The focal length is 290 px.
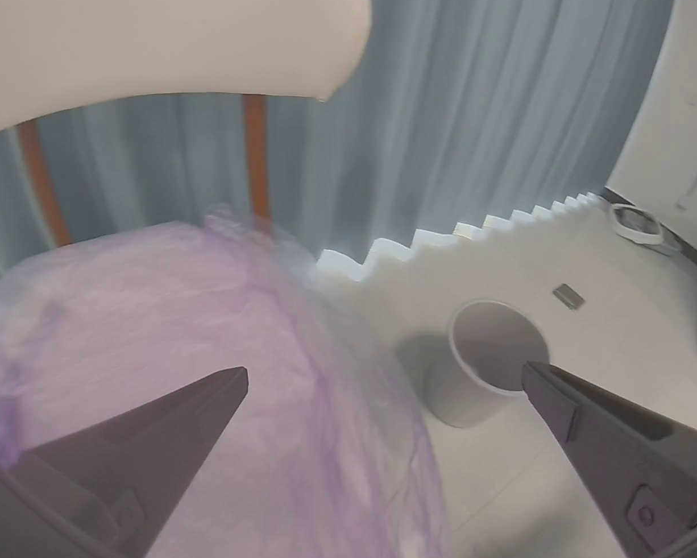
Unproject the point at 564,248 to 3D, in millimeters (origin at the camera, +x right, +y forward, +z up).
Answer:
(1025, 1181, 113)

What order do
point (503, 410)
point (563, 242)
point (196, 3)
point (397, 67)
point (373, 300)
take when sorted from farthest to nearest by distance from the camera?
point (563, 242), point (373, 300), point (503, 410), point (397, 67), point (196, 3)

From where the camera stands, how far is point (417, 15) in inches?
17.07

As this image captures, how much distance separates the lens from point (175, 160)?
0.502m

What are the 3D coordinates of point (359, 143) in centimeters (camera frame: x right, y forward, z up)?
(2.3, 66.2, 32.6)

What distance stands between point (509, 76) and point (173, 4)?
34.85 inches

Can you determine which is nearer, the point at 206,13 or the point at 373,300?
the point at 206,13

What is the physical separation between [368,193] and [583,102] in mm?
1102

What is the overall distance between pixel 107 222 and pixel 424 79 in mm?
809

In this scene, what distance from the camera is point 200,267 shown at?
0.896ft

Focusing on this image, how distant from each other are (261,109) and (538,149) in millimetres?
1167

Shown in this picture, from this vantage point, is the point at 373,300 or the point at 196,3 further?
the point at 373,300

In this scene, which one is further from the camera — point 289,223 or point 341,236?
point 341,236

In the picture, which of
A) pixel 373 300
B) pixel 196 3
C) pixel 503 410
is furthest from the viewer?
pixel 373 300

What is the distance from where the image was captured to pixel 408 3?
1.369 feet

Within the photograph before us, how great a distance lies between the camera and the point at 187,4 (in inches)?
6.21

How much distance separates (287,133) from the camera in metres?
0.571

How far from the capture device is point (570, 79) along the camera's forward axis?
0.777 metres

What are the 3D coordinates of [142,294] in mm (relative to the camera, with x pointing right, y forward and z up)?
(-185, 240, -20)

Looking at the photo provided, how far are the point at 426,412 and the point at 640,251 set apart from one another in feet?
5.582

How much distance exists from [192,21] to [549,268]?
1.324m

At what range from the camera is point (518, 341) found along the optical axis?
1.931ft

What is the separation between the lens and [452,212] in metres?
1.009
